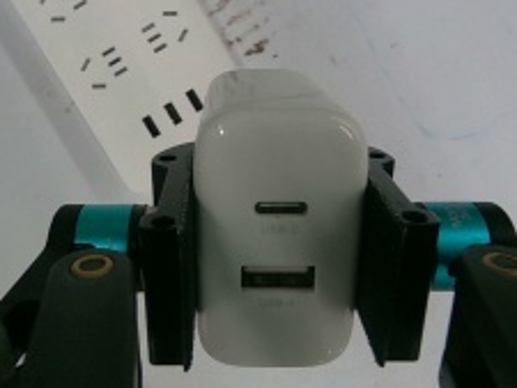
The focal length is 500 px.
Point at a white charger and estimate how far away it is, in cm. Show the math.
Pixel: (281, 150)
Endpoints: (198, 218), (359, 218)
Apparent size = 359 − 198 = 161 px
Actual size ≈ 2.9 cm
Distance = focal length × actual size / apparent size = 500 × 2.9 / 161 = 9.0 cm
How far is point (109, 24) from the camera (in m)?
0.27
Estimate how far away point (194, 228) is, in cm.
9.2
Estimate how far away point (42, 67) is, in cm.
29.9
